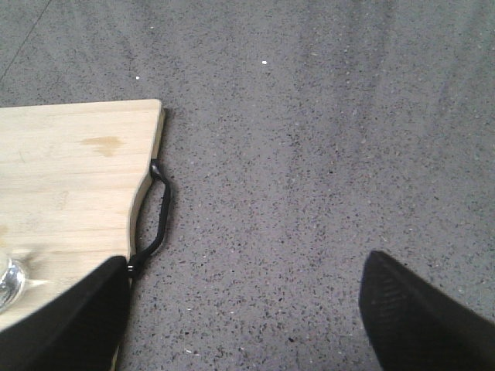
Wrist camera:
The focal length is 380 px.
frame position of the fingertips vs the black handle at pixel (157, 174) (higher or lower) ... lower
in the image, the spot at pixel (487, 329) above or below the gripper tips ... below
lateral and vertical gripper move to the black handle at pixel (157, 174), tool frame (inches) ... left 3, down 2
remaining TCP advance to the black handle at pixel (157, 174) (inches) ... 9
